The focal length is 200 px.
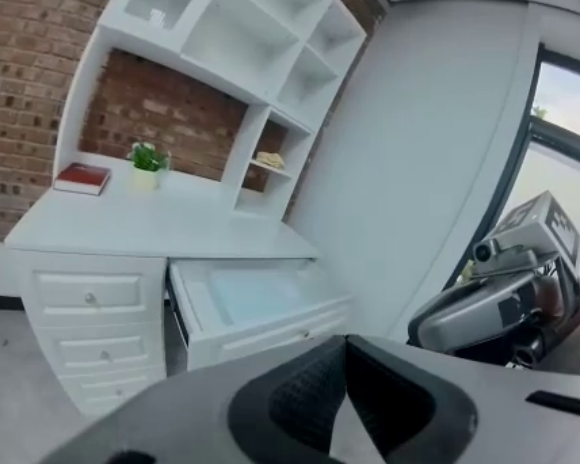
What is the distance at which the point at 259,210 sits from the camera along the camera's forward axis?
113.8cm

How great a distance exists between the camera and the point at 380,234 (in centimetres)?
97.9

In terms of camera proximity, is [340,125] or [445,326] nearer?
[445,326]

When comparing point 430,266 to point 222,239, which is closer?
point 222,239

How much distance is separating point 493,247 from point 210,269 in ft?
2.187

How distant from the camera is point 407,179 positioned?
2.925ft

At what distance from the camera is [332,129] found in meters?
1.256

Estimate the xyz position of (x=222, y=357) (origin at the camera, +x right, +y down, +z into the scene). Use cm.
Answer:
(-15.1, 25.8, 39.7)

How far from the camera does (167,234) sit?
58.8cm

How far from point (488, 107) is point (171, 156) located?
61.95 inches

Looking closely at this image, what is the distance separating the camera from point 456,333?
0.317 ft

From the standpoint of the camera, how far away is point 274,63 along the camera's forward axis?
837mm

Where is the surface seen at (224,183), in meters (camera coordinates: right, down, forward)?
(-0.340, -0.243, 1.055)

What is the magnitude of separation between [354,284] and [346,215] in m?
0.397

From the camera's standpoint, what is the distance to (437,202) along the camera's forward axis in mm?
781

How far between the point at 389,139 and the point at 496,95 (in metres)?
0.622

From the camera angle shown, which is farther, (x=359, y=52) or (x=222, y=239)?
(x=359, y=52)

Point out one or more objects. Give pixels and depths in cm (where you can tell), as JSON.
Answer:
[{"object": "white desk", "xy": [180, 228], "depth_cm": 64.8}, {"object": "small potted plant", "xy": [148, 162]}, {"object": "flat red book", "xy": [81, 175]}]
